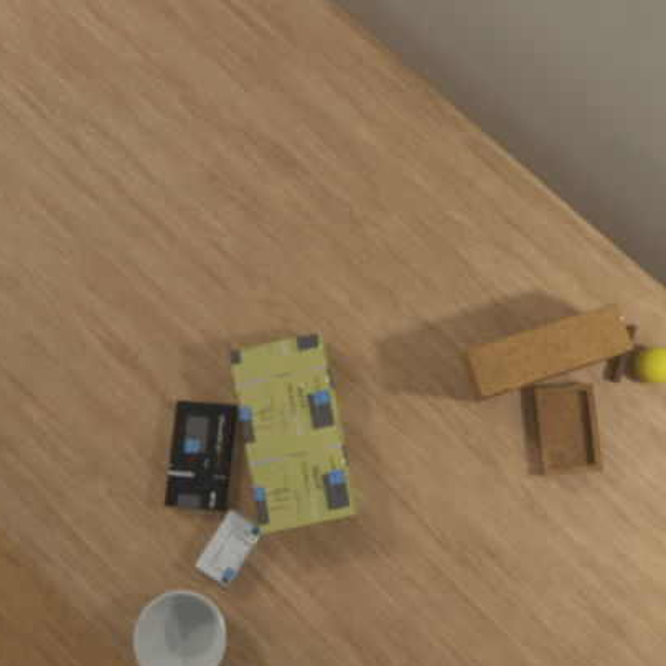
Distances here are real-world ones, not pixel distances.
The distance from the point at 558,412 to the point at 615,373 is 0.080 metres.
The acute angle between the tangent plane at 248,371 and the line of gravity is 90°.
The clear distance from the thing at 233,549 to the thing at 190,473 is 0.008 metres.
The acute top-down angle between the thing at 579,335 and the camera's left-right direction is 17°.
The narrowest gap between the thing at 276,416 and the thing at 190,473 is 0.011 metres.
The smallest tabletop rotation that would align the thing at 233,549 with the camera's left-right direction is 57°.
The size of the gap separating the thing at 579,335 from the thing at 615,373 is 0.007 metres.
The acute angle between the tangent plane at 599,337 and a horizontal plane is 0°.
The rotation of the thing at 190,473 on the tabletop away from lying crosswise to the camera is 85°.
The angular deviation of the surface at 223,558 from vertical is 90°.
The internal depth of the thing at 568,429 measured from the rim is 0.011 metres.
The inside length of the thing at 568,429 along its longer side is 0.084 metres.
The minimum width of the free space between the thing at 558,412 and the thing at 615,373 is 0.025 metres.
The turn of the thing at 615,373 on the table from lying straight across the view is 70°.
